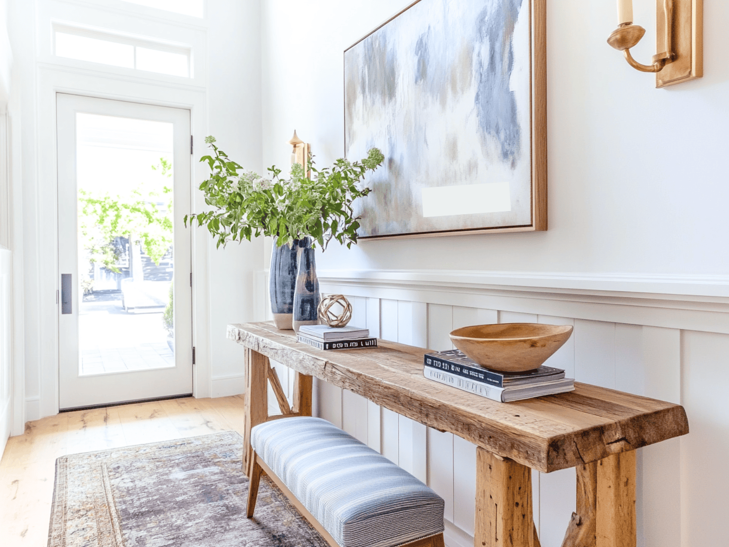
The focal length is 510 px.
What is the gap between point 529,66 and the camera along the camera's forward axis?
53.6 inches

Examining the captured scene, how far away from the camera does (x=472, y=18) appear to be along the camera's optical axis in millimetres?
1562

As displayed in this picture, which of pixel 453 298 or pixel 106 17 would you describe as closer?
pixel 453 298

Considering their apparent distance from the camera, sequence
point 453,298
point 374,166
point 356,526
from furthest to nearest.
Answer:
1. point 374,166
2. point 453,298
3. point 356,526

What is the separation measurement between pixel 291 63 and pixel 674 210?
2.56m

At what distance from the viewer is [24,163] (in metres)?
3.05

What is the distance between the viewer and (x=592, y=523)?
101cm

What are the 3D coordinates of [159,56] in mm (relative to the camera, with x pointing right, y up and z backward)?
(-1388, 1471, -3484)

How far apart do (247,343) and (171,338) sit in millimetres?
1644

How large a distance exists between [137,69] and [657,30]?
128 inches

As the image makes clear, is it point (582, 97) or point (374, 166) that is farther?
point (374, 166)

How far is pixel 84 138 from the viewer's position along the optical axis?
3.31 m

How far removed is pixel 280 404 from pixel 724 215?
1.91 m

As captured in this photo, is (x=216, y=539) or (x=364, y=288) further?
(x=364, y=288)

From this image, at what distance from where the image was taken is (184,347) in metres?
3.61

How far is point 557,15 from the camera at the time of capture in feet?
4.34

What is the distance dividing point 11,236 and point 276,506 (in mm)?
2234

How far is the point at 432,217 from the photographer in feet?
5.74

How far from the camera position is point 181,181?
356 centimetres

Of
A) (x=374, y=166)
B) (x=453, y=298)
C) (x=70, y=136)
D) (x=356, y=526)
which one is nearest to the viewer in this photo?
(x=356, y=526)

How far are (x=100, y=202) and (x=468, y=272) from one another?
2.72 m

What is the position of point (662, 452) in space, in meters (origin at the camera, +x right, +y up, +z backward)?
(0.64, -0.38, -1.10)

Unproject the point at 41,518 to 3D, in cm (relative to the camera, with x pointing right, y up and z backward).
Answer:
(-122, -93, -195)
